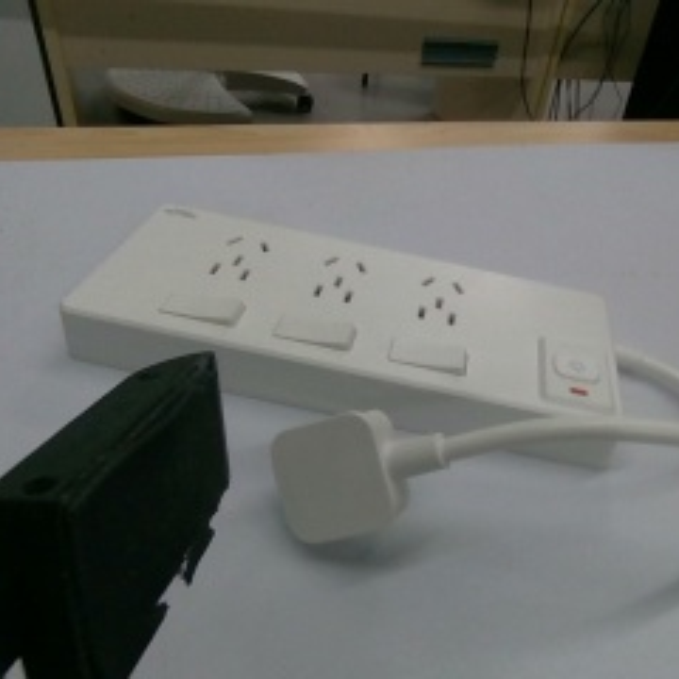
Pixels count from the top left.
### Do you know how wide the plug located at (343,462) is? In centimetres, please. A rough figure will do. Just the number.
3

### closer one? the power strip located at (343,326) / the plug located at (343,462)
plug

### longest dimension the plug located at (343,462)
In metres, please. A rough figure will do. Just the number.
0.05

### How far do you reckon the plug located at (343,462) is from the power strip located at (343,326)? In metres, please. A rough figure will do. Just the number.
0.07

